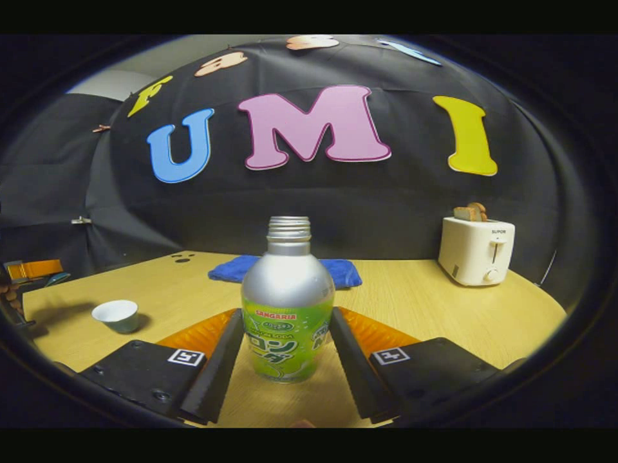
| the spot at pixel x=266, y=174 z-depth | 54.9 centimetres |
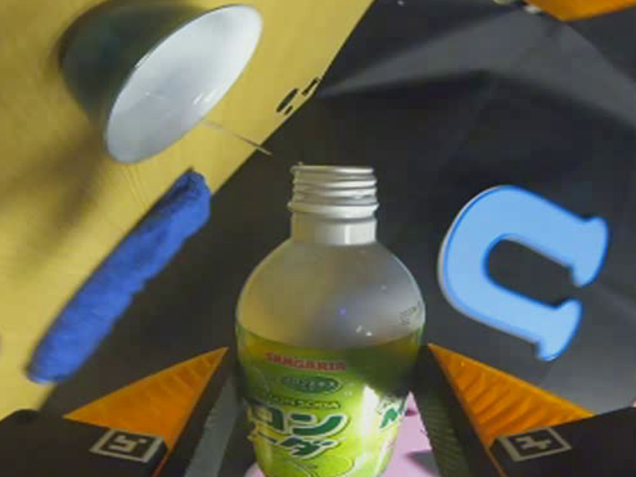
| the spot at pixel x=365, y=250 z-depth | 12.6 centimetres |
